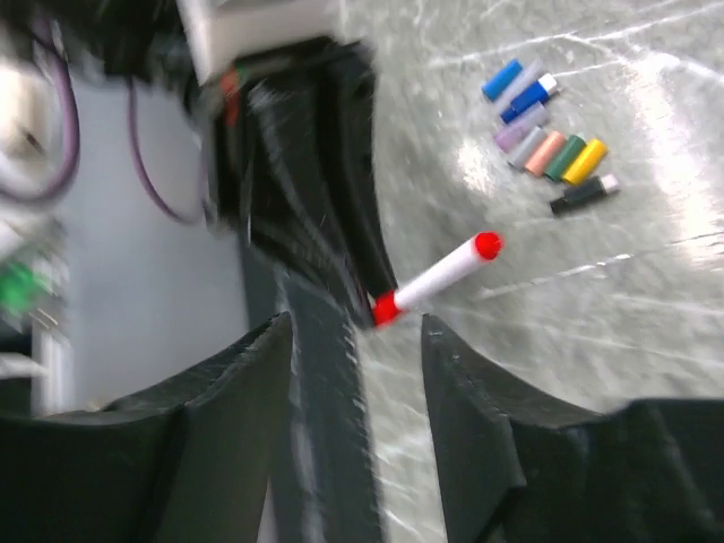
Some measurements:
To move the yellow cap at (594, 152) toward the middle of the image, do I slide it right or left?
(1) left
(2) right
(1) left
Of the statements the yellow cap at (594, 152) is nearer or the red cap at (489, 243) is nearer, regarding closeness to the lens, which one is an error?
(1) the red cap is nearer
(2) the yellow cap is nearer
(2) the yellow cap is nearer
